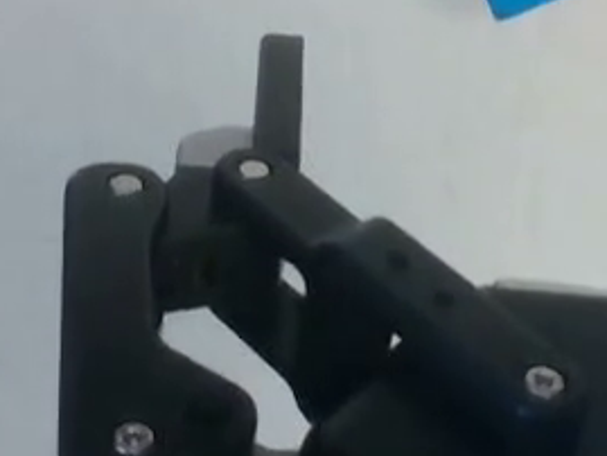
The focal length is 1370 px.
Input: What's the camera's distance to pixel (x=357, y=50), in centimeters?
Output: About 59.0 cm
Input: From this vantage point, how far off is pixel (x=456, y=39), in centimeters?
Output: About 58.4 cm
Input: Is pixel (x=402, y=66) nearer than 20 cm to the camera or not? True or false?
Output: False
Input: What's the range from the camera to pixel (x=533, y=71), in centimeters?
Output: About 59.1 cm
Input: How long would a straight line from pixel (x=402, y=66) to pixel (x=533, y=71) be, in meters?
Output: About 0.056 m
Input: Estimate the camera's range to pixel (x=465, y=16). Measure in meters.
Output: About 0.577 m
